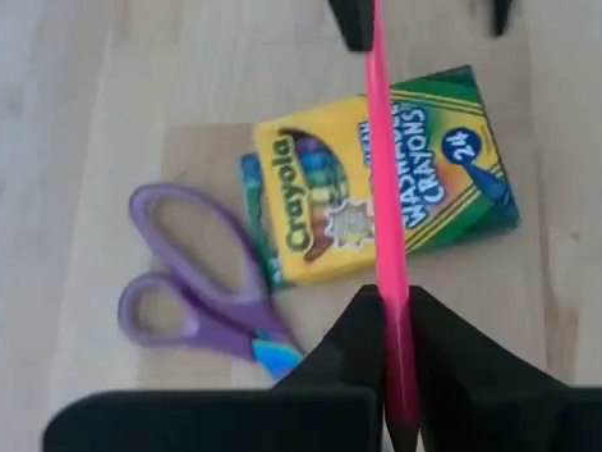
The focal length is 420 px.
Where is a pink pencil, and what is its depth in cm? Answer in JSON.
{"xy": [393, 277], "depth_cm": 9.8}
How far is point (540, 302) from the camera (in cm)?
17.7
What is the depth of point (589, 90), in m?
0.192
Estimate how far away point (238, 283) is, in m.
0.197
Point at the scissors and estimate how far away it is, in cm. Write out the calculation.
Location: (233, 322)
Endpoints: (199, 347), (231, 214)
Apparent size = √((231 - 199)² + (347 - 214)²) = 137 px
Physical size ≈ 6.3 cm
Distance = focal length · physical size / apparent size = 420 · 6.3 / 137 = 19.3 cm
